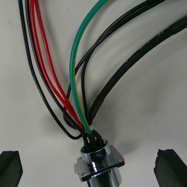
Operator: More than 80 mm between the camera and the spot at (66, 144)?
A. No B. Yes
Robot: B
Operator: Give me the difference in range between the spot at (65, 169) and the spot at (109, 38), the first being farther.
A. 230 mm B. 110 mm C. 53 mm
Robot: C
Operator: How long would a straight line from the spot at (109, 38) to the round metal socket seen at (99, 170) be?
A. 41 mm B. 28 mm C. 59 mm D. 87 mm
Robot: D
